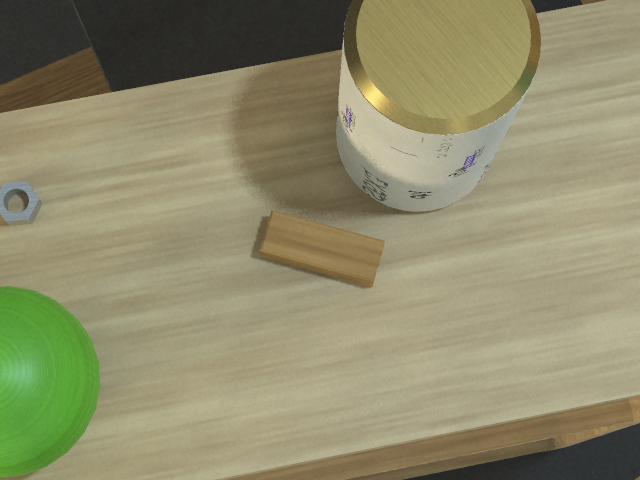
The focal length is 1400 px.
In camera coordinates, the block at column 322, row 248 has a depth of 22.0 inches.
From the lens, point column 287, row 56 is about 43.9 inches away.
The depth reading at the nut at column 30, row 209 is 22.3 inches.
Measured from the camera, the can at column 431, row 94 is 18.1 inches away.
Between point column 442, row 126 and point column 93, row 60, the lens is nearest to point column 442, row 126.
